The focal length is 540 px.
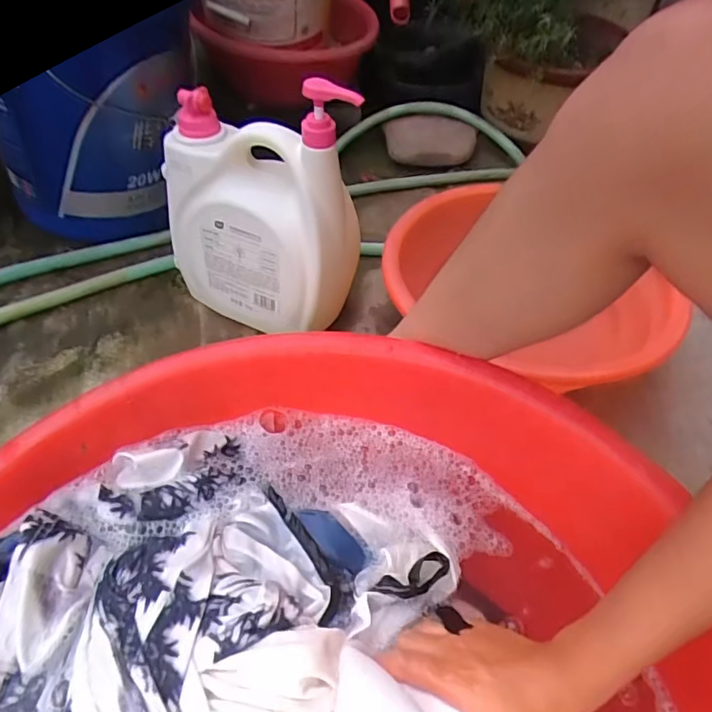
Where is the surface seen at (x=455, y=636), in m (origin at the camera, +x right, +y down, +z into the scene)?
(0.070, 0.198, 0.380)

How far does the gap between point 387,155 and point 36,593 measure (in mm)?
904

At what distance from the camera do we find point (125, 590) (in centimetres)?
37.3

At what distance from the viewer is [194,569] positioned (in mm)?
376

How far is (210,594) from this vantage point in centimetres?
36.6

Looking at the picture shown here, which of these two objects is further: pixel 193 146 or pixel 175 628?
pixel 193 146

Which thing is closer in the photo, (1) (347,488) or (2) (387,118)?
(1) (347,488)

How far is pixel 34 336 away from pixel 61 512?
39.8 cm

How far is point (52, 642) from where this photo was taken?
351mm

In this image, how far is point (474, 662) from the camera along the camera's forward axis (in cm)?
35.7

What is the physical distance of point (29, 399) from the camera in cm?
65.2

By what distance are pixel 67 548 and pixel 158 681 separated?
0.124 metres

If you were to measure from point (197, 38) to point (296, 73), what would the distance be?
222 millimetres

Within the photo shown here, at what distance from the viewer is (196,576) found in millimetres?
372

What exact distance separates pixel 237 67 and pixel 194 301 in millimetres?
536

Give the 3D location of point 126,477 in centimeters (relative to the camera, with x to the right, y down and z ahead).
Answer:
(-18.6, 9.9, 43.7)

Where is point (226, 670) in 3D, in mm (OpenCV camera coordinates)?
(-79, 193, 329)

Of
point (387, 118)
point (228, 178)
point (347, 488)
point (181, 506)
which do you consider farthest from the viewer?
point (387, 118)

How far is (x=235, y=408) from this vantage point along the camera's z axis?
484 mm

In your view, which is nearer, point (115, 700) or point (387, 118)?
point (115, 700)

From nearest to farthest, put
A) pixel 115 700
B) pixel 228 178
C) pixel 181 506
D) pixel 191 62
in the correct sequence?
pixel 115 700, pixel 181 506, pixel 228 178, pixel 191 62

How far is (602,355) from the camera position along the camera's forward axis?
56.6 centimetres

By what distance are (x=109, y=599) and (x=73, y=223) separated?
0.655m
